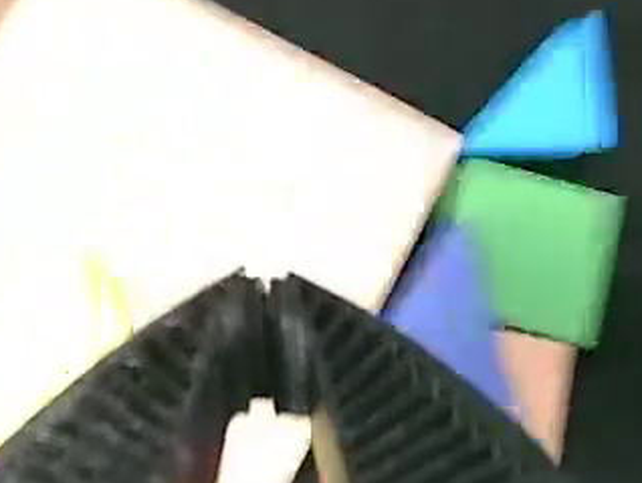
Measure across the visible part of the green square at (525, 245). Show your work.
Real size ~ 3.6 cm
Edges: (504, 324), (544, 175)
Size in pixels = sqrt((544 - 504)**2 + (324 - 175)**2) = 154 px
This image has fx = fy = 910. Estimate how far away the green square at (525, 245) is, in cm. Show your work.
Depth = focal length * real size / size in pixels = 910 * 3.6 / 154 = 21.3 cm
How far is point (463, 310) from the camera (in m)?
0.209
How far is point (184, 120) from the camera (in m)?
0.223
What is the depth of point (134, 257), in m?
0.215
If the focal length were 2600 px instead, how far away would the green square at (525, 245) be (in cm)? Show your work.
Depth = focal length * real size / size in pixels = 2600 * 3.6 / 154 = 60.8 cm
